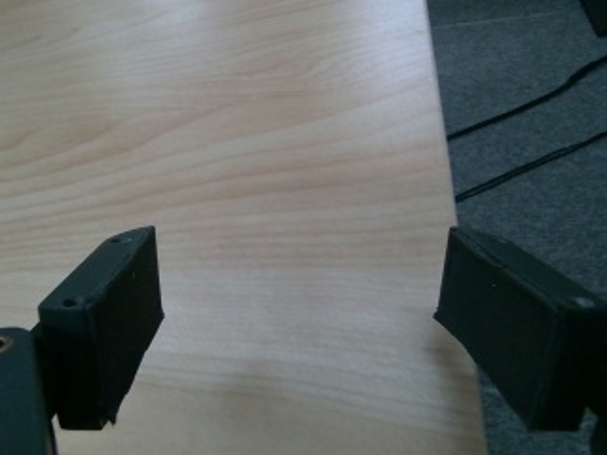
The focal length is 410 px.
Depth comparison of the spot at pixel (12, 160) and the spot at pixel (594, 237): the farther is the spot at pixel (594, 237).
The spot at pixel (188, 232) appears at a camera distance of 15.0 centimetres.
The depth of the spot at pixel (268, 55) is 20.0 centimetres.
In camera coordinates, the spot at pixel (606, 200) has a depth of 93.9 centimetres.
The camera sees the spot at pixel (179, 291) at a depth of 13.8 centimetres.
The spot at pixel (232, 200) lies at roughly 15.5 centimetres from the camera.
